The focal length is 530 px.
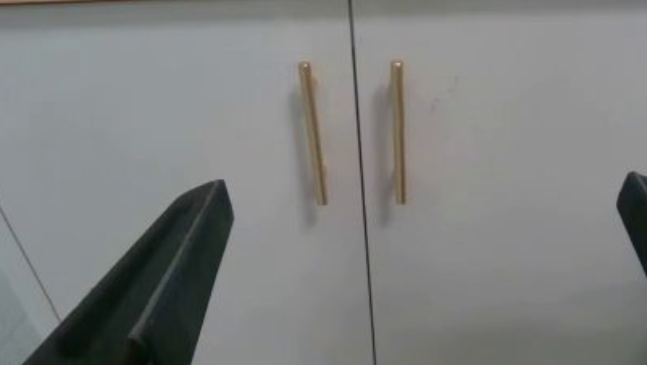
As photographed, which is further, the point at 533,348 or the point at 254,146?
the point at 533,348

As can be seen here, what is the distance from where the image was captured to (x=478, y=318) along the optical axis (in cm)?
60.5

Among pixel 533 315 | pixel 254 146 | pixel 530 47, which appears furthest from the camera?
pixel 533 315

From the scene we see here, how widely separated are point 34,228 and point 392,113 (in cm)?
39.9

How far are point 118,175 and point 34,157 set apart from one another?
7.8 cm

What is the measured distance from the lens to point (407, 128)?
0.486 meters

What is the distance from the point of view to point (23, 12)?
469mm

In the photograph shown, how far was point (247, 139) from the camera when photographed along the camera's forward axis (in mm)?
508

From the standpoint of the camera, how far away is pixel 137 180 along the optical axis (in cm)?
54.4

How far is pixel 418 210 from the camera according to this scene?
532mm

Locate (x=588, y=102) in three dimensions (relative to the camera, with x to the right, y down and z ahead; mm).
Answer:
(238, -72, 455)

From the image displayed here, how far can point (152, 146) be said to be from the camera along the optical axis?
0.522 metres

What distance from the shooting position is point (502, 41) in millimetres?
435

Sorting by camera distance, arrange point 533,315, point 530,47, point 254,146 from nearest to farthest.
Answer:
1. point 530,47
2. point 254,146
3. point 533,315

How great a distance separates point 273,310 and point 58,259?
23.9 centimetres

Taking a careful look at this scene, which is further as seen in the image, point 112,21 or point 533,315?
point 533,315

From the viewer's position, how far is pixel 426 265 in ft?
1.863

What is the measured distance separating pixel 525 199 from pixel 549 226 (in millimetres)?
46

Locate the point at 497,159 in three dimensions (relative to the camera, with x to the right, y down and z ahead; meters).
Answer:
(0.167, -0.022, 0.492)

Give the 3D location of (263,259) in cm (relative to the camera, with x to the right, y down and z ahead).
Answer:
(-6.3, 8.4, 58.3)

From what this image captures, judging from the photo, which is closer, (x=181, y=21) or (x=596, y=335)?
(x=181, y=21)

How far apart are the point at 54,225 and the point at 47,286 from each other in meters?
0.094

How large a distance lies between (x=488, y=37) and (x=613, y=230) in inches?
10.02
